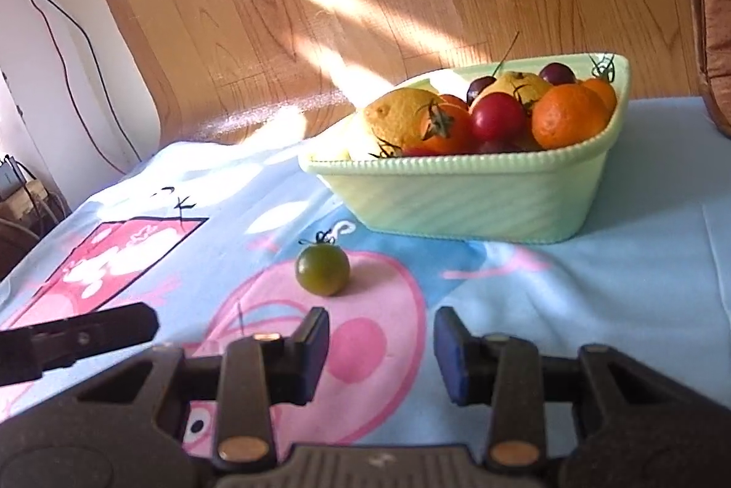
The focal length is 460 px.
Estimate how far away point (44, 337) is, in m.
0.132
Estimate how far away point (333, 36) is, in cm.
45.7
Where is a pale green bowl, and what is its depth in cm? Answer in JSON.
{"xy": [503, 195], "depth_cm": 19.2}
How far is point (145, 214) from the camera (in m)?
0.437
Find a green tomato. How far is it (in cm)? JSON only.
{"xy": [322, 265], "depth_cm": 22.0}
